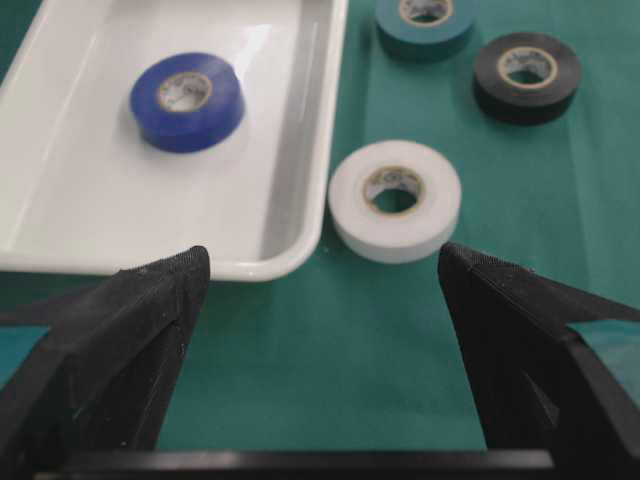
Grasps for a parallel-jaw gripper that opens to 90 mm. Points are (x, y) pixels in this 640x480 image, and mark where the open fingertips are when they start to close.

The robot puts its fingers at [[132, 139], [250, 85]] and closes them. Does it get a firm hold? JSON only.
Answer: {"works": true}

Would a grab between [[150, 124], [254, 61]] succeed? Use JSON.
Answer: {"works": false, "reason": "finger_hits_object"}

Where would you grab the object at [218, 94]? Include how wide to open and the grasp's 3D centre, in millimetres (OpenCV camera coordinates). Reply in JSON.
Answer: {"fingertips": [[127, 129], [251, 85]], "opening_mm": 90, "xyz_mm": [-84, -88, 438]}

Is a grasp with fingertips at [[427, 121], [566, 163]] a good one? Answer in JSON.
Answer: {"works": false, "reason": "misses"}

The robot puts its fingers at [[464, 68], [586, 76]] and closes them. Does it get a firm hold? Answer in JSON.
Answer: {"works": true}

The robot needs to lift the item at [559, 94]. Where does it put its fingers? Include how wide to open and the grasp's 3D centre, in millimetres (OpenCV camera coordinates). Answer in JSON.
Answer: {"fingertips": [[457, 70], [594, 93]], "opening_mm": 89, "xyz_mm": [140, -101, 420]}

